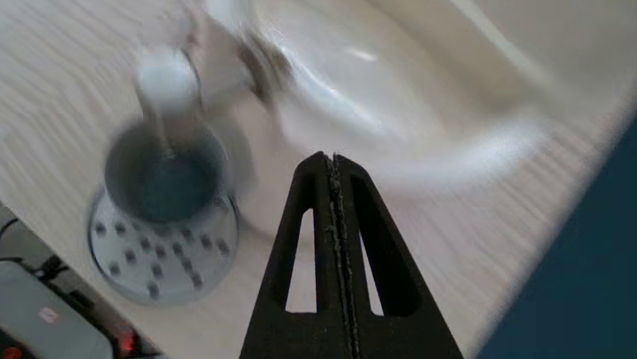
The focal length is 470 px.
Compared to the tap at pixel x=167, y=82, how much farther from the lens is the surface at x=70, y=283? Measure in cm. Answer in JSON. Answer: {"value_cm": 73.6}
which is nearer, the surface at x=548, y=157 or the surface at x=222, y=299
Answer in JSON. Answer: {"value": "surface at x=222, y=299"}
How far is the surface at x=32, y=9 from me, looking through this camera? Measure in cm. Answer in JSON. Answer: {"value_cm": 44.3}
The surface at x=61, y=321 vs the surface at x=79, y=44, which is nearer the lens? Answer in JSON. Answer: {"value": "surface at x=79, y=44"}
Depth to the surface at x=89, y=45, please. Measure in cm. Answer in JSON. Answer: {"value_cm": 45.1}
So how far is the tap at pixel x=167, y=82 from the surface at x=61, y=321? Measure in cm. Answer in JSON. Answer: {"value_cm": 80.8}
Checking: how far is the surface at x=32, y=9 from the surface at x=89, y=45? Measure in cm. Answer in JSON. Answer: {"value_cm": 6.3}
